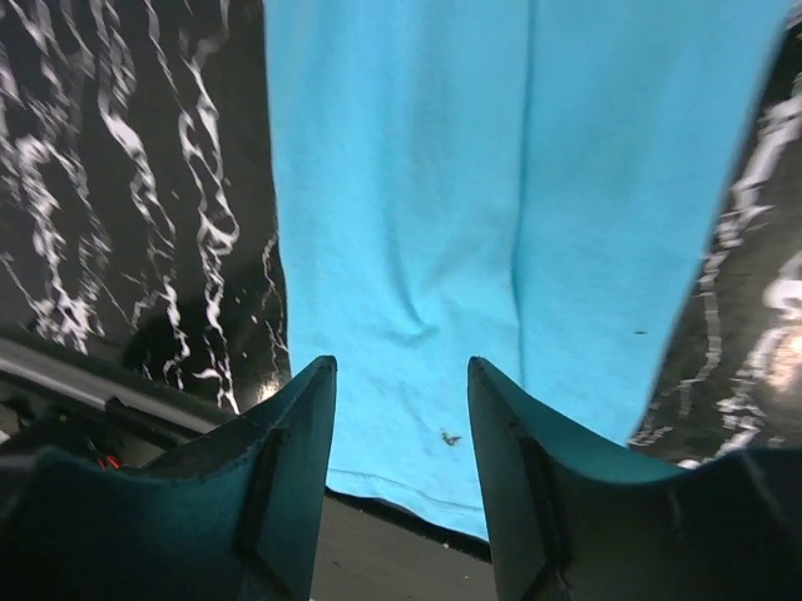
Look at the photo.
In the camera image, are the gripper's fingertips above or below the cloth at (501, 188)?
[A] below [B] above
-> A
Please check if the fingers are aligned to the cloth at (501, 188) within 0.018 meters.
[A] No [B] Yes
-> A
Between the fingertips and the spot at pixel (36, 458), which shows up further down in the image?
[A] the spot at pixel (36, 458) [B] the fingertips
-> A
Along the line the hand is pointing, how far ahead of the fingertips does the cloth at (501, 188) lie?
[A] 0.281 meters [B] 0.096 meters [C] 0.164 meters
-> B
